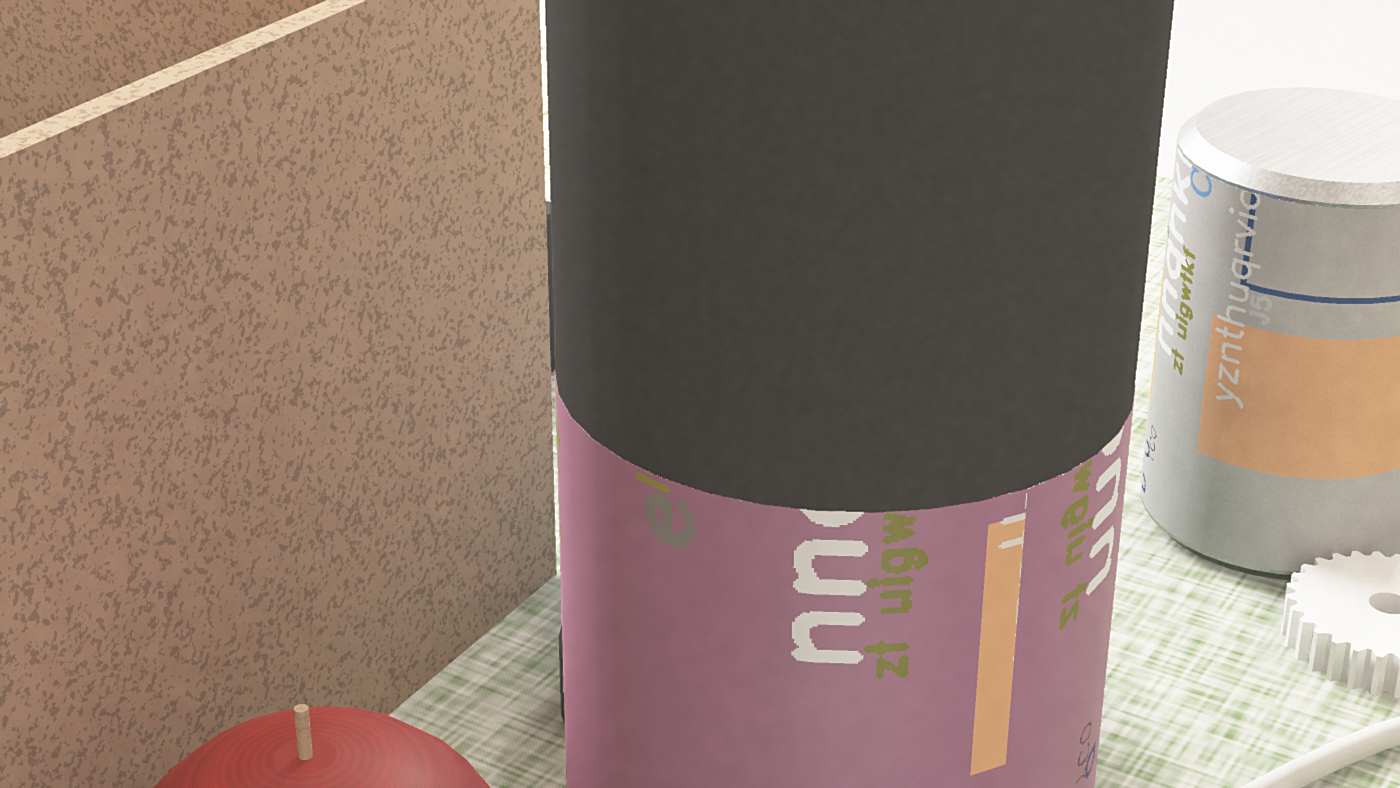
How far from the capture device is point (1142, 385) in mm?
683

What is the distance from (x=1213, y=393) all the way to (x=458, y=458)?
0.621ft

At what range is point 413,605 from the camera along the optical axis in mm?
530

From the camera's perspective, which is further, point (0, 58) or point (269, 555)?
point (0, 58)

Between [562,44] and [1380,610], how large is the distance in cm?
33.2

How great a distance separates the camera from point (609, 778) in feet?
1.156

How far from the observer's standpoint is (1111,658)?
21.81 inches

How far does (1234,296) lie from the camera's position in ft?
1.823

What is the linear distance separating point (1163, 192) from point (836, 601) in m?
0.533

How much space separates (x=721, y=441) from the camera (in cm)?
30.9

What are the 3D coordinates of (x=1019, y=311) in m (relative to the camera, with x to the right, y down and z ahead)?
(0.042, -0.011, 0.301)

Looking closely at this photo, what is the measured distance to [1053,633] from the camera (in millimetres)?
332

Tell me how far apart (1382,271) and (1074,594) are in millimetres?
242

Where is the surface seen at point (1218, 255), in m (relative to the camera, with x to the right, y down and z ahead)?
(0.126, -0.034, 0.556)

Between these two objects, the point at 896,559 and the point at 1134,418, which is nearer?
the point at 896,559

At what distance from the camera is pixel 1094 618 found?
1.122 feet

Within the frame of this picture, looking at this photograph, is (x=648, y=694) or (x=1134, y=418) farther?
(x=1134, y=418)

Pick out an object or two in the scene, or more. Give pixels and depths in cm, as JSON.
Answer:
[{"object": "can", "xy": [1280, 333], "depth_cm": 55.2}]
